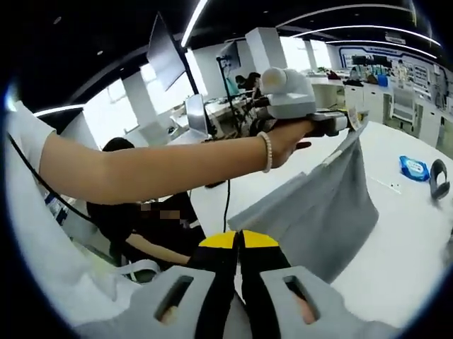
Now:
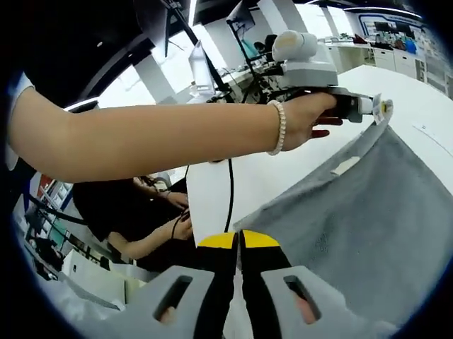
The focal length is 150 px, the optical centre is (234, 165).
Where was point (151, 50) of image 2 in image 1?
[141, 67]
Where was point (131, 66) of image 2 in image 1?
[119, 79]
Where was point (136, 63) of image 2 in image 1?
[125, 78]
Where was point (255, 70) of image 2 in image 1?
[234, 106]
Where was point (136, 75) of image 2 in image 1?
[122, 90]
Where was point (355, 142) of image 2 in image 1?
[295, 178]
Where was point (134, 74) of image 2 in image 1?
[121, 88]
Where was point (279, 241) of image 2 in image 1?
[250, 226]
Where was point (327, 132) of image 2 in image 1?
moved
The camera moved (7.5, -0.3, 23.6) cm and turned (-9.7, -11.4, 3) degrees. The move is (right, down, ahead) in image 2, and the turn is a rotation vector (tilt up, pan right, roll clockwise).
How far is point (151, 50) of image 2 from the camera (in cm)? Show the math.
Match in image 1: (141, 67)
Lens distortion: too large to triangulate
Estimated depth: about 296.2 cm
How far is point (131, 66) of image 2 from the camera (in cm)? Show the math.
Match in image 1: (119, 79)
Lens distortion: too large to triangulate
Estimated depth: about 298.1 cm
